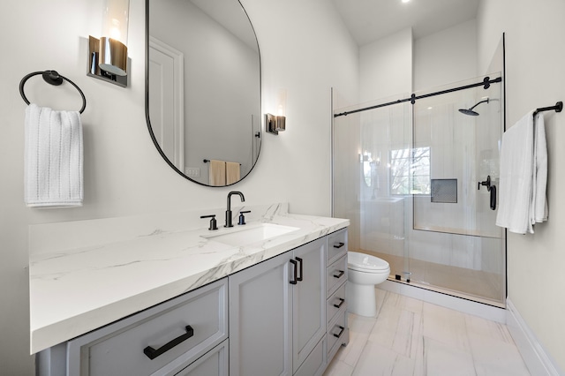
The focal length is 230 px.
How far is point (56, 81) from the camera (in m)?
0.805
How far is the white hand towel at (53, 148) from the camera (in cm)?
77.3
